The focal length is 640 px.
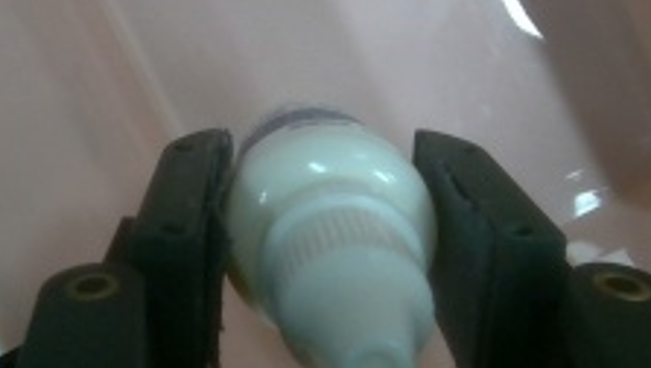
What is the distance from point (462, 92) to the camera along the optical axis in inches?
8.09

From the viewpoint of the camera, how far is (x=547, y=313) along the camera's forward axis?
7.9cm

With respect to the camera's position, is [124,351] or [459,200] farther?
[459,200]

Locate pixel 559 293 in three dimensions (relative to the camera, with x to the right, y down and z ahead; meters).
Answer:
(0.027, 0.012, 0.077)

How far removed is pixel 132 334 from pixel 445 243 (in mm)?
45

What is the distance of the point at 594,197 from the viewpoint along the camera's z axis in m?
0.22

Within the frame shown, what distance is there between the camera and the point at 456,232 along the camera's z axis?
0.280ft

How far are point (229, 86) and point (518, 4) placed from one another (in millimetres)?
94

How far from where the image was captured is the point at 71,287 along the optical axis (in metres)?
0.07

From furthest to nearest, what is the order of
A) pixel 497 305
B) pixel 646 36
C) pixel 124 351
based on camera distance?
pixel 646 36 → pixel 497 305 → pixel 124 351

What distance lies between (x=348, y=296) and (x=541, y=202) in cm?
16.5

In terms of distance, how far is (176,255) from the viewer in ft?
0.23

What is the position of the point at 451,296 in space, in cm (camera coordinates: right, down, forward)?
(1.6, 1.5, 8.7)

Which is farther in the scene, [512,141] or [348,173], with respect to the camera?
[512,141]

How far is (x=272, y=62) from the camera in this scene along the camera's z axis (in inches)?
7.96

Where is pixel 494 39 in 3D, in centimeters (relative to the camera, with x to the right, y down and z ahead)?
(5.2, -4.5, 20.1)

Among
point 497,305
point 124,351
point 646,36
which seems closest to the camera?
point 124,351

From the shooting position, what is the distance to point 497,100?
20.6 centimetres

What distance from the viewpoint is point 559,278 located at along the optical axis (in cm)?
7.7

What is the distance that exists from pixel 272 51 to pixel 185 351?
143 millimetres

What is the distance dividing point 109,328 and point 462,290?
1.77 inches
